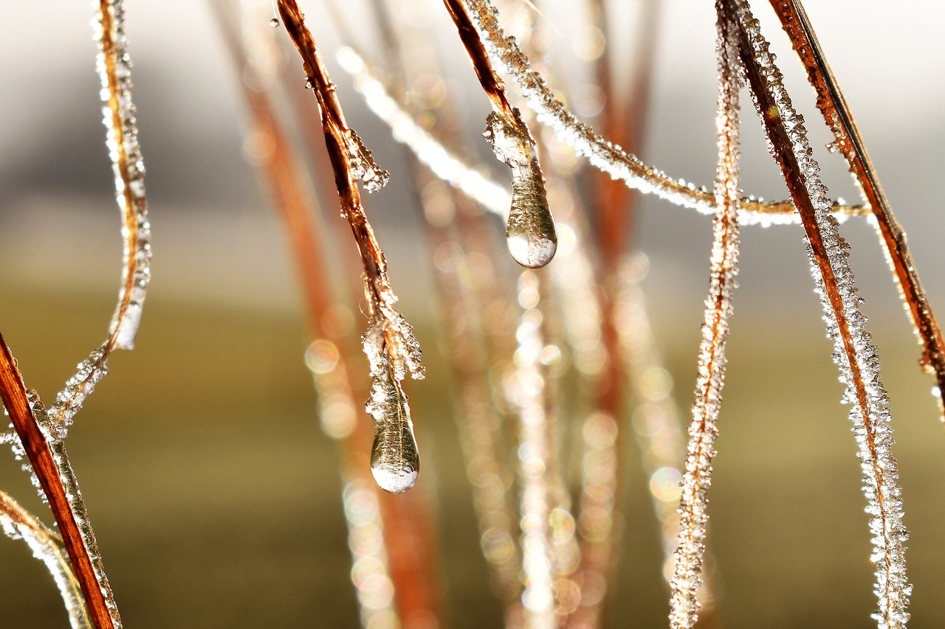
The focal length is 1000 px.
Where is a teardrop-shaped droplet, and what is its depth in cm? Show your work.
Location: (525, 192)
Edges: (503, 115), (540, 266)
Span in the image = √((540 − 503)² + (266 − 115)²) = 155 px
Real span ≈ 1.3 cm
Distance from the camera = focal length × real span / span in the image = 1000 × 1.3 / 155 = 8.4 cm
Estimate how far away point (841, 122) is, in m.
0.083
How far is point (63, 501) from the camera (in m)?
0.087
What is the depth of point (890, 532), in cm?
9.0
